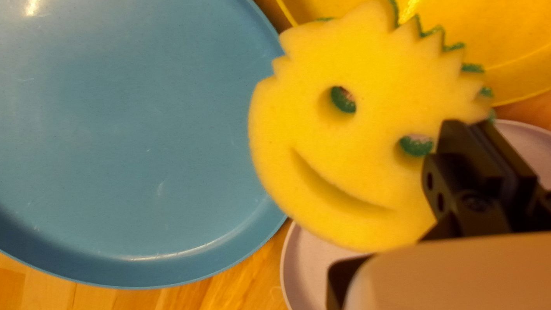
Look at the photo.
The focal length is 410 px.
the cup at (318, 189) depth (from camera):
no cup in this image
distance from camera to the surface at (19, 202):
0.307 metres
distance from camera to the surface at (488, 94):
0.146 metres
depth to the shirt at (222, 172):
not visible
